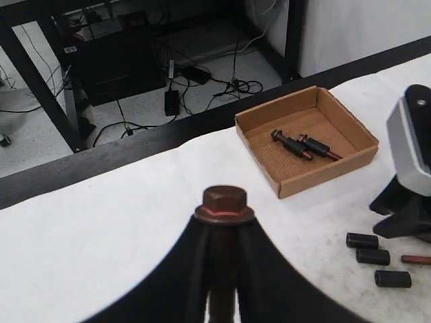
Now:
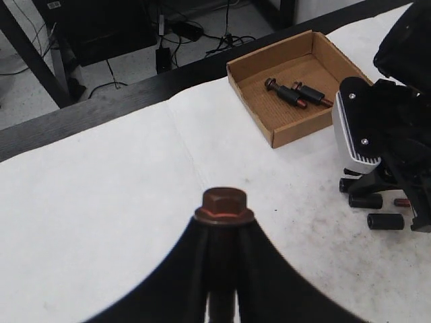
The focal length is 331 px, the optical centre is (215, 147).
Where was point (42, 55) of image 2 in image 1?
[55, 95]
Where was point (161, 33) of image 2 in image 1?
[170, 76]
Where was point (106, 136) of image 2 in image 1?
[116, 182]
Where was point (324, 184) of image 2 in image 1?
[331, 238]
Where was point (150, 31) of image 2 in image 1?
[160, 75]
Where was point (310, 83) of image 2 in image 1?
[315, 136]
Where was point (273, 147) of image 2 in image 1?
[279, 197]
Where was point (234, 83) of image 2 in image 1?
[241, 134]
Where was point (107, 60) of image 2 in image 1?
[117, 100]
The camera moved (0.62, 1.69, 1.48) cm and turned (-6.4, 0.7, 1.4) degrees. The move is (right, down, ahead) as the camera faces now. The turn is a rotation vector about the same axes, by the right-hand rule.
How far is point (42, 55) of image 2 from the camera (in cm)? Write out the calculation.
Same point in image 1: (55, 95)
Lens distortion: small
Without the rotation = (55, 95) rotated by (6.4, -0.7, -1.4) degrees = (44, 60)
Disparity in y = 60 - 55 = 5 px, too small to triangulate
Depth by eye ~ 171.4 cm
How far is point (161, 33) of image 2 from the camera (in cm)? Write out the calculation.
Same point in image 1: (170, 76)
Lens distortion: small
Without the rotation = (170, 76) rotated by (6.4, -0.7, -1.4) degrees = (162, 37)
Disparity in y = 37 - 33 = 4 px, too small to triangulate
Depth by eye ~ 177.6 cm
